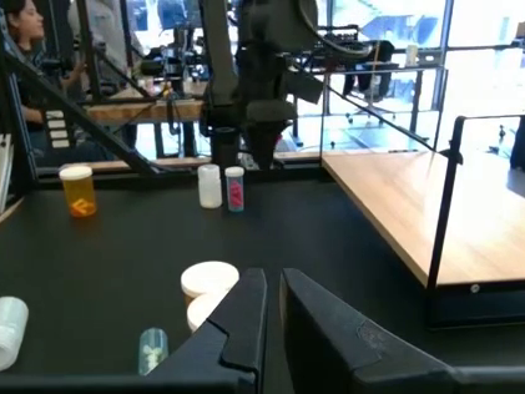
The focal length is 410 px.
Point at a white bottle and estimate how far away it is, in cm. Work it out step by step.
Location: (211, 201)
Endpoints: (210, 165), (210, 207)
Apparent size = 207 - 165 = 42 px
True size ≈ 6.7 cm
Depth = focal length × true size / apparent size = 410 × 6.7 / 42 = 65.4 cm
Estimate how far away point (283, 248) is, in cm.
51.2
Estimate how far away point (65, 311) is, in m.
0.408
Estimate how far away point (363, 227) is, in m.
0.562
